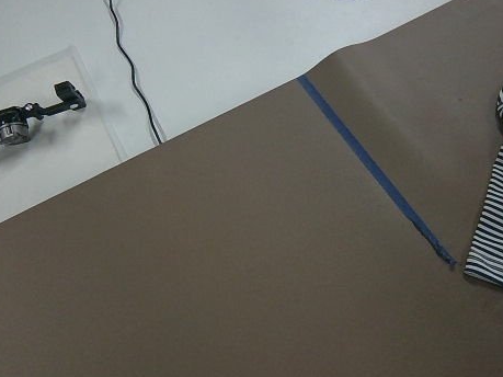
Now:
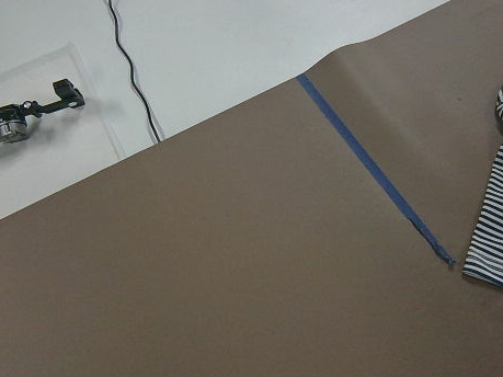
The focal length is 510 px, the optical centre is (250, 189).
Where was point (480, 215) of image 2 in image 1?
[481, 215]
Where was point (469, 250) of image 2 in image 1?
[470, 250]
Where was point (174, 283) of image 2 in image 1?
[176, 284]
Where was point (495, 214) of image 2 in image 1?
[496, 214]
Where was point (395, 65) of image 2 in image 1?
[395, 65]
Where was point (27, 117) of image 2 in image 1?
[29, 120]
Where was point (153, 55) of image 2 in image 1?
[154, 56]
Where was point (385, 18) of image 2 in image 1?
[385, 18]
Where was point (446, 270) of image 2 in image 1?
[447, 270]
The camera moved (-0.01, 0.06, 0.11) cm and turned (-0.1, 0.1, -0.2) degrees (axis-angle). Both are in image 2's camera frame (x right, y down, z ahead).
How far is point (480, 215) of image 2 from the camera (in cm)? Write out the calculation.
Match in image 1: (481, 215)
Lens distortion: small
Without the rotation = (481, 215) rotated by (0.1, -0.1, 0.2) degrees = (480, 215)
Disparity in x = 480 - 480 = 0 px, too small to triangulate
Depth ~ 45.8 cm
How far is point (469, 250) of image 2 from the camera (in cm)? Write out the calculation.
Match in image 1: (470, 250)
Lens distortion: small
Without the rotation = (470, 250) rotated by (0.1, -0.1, 0.2) degrees = (469, 250)
Disparity in x = 469 - 469 = 0 px, too small to triangulate
Depth ~ 44.0 cm
